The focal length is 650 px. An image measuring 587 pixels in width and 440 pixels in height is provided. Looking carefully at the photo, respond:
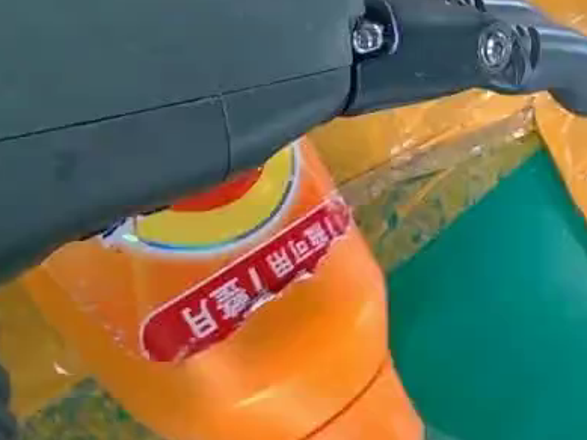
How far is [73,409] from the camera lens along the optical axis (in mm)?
193

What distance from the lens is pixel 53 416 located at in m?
0.191

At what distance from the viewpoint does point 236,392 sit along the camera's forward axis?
0.464 ft

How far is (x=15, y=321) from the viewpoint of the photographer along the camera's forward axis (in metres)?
0.191

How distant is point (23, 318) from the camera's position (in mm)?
193

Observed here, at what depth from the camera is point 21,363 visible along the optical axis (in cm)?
19.0
